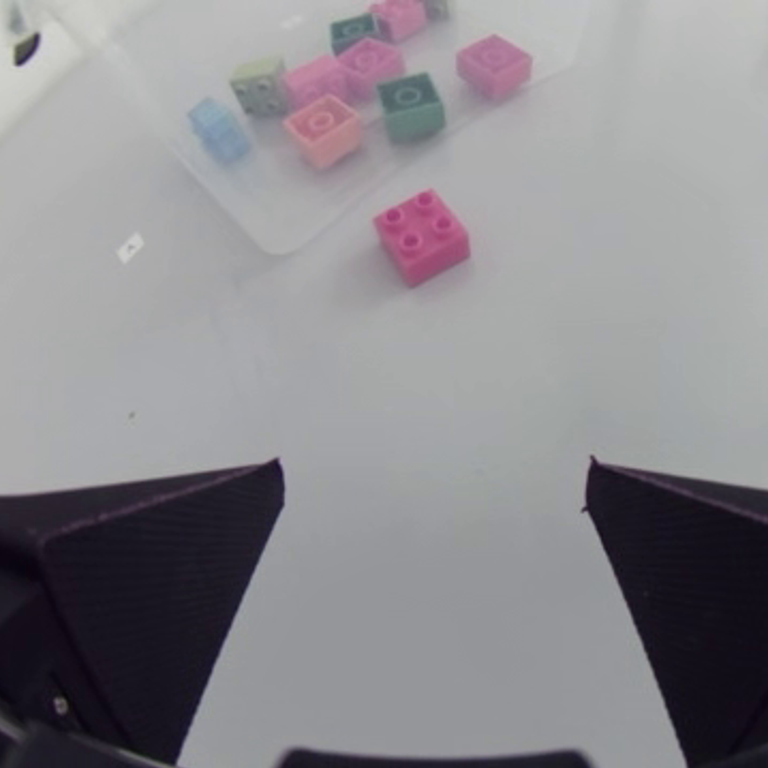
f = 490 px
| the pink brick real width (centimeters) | 3.4 |
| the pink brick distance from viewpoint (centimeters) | 20.0 |
